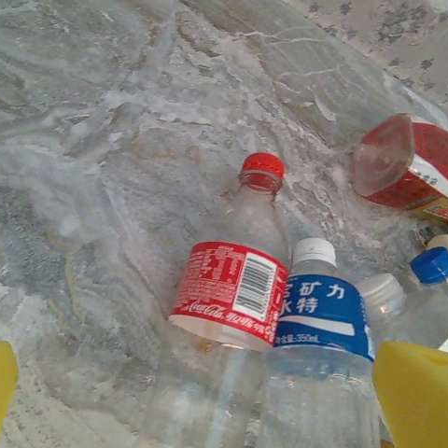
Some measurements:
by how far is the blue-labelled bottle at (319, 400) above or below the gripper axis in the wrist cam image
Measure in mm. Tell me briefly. Approximately 93 millimeters down.
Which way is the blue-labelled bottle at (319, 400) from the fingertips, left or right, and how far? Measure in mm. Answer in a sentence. That's 66 millimeters right.
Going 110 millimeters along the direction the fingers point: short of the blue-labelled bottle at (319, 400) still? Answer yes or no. no
